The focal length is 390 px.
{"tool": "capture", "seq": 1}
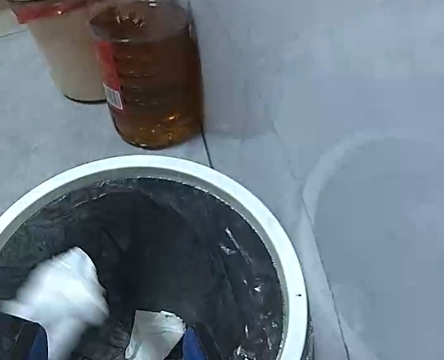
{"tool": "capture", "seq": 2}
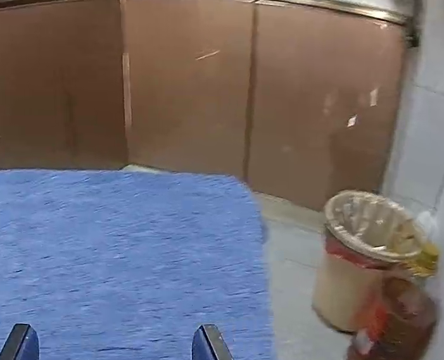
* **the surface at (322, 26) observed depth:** 1024mm
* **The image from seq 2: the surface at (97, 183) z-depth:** 518mm
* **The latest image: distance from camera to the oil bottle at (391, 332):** 705mm
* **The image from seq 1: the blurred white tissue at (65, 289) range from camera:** 295mm
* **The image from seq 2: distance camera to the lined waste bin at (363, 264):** 803mm
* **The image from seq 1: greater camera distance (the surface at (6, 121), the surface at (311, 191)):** the surface at (6, 121)
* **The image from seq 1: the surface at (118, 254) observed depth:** 367mm
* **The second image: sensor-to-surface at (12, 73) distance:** 792mm
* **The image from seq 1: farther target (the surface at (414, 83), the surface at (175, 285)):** the surface at (175, 285)
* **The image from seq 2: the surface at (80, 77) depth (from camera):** 1046mm
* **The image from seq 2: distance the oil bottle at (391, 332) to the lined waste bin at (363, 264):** 160mm
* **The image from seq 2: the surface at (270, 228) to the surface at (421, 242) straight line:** 643mm
